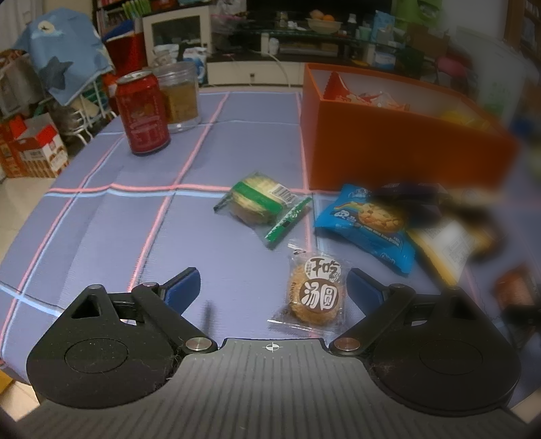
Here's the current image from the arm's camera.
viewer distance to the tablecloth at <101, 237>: 8 inches
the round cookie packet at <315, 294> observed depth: 6 inches
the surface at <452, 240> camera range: 7 inches
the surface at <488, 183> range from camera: 10 inches
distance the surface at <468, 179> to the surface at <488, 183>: 2 inches
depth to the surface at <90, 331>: 2 inches
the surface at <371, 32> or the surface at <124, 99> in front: the surface at <124, 99>
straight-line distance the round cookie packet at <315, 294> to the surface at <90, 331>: 5 inches
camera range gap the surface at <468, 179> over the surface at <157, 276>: 2 inches
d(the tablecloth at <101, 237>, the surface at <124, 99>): 7 inches
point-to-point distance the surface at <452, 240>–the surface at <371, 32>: 64 inches
